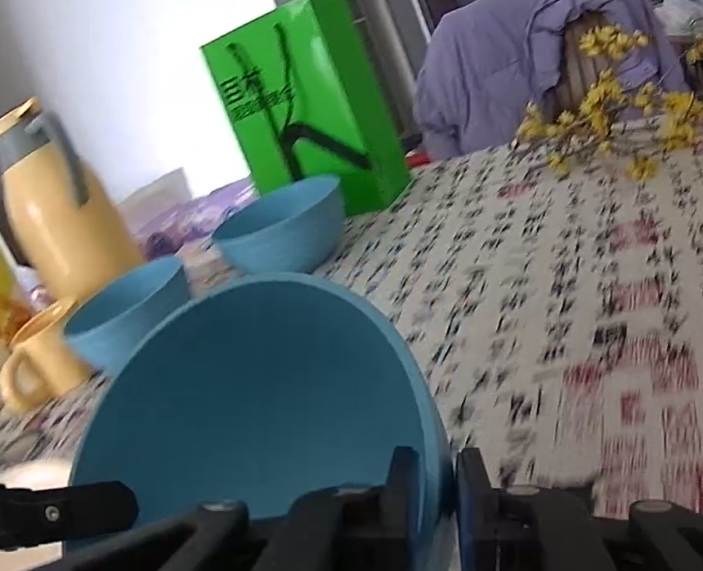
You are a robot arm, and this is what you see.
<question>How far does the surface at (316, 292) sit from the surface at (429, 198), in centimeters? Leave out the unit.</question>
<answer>53.5</answer>
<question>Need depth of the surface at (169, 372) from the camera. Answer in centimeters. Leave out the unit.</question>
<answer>20.3</answer>
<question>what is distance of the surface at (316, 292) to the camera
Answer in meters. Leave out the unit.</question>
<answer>0.181</answer>
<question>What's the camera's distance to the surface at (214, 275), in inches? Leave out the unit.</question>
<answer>29.7</answer>
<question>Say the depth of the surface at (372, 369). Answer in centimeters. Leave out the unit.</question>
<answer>18.0</answer>
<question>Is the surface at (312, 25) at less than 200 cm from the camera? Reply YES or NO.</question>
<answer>YES.</answer>
